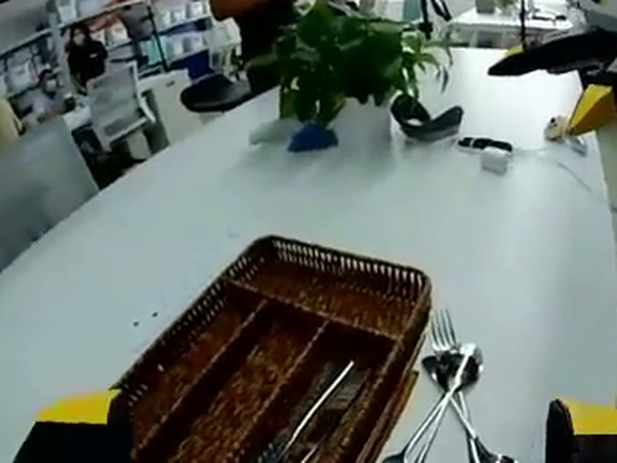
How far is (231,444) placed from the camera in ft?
1.083

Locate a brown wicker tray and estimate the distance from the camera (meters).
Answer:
[340,283], 0.488 meters

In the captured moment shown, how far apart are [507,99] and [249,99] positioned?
3.783ft

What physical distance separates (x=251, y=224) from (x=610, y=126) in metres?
2.956

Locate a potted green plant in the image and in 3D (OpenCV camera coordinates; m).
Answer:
(349, 59), at (0.072, -0.320, 0.649)

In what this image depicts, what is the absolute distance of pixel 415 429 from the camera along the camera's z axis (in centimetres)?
31.0

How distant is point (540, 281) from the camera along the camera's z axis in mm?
412

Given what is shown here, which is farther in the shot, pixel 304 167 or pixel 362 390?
pixel 304 167

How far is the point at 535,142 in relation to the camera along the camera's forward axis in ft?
2.311

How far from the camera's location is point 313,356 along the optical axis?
1.250 ft

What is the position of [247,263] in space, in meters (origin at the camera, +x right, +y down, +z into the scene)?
(-0.084, 0.045, 0.518)

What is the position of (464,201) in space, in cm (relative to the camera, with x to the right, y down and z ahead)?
(25.7, -5.0, 58.7)

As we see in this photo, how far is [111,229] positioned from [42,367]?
14.74 inches

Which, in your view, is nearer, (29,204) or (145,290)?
(145,290)

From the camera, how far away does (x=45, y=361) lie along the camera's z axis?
1.529 ft

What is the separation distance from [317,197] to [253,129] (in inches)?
19.72

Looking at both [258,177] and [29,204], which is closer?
[258,177]

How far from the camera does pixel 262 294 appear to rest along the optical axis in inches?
17.31

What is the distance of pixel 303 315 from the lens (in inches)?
16.25
